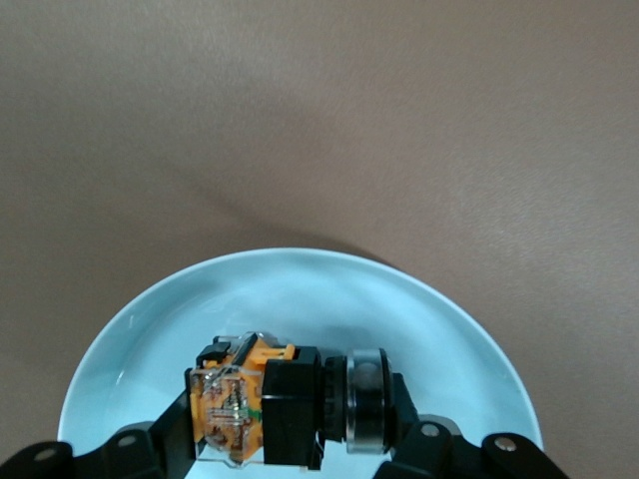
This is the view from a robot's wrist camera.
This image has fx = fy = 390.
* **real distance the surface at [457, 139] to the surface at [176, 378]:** 5.8 inches
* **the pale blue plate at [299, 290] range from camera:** 6.0 inches
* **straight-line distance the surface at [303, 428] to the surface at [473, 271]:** 3.3 inches
